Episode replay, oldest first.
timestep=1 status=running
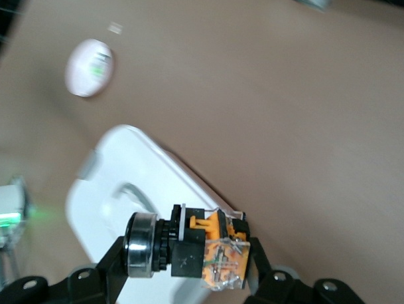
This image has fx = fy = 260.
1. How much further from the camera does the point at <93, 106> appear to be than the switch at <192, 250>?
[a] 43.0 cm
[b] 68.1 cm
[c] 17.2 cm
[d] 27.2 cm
b
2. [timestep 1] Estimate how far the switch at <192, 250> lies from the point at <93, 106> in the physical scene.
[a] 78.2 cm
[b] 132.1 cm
a
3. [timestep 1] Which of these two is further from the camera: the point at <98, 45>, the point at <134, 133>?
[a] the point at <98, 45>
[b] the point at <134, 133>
a
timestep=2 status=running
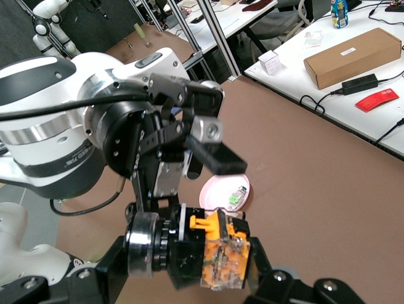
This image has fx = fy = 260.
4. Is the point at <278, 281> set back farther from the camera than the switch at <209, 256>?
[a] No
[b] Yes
a
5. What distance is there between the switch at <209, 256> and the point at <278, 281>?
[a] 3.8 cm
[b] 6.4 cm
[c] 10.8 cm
a
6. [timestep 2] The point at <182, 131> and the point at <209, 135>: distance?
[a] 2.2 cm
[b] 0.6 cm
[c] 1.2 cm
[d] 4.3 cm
a
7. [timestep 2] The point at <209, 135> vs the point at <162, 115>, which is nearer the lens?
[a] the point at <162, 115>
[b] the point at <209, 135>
b
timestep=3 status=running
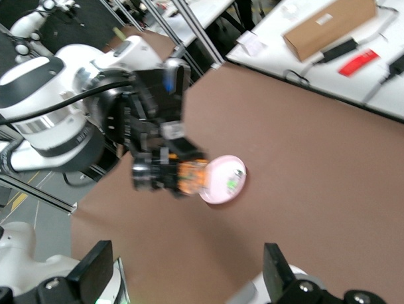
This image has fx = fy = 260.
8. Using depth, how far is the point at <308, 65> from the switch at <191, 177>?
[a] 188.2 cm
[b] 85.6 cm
b
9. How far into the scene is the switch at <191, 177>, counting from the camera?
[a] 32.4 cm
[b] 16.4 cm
a
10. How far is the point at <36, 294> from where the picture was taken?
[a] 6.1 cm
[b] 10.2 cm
b
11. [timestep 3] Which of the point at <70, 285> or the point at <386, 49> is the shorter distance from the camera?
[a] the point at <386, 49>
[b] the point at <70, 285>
b
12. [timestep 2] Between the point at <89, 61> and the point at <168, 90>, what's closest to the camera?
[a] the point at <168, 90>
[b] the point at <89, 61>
a
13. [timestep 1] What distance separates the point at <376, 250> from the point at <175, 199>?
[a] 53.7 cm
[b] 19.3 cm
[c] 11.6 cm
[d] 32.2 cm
d
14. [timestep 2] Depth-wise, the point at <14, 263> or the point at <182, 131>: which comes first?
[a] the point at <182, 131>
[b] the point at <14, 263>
a
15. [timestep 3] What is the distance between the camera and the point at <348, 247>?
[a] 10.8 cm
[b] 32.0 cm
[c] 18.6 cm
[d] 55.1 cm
d
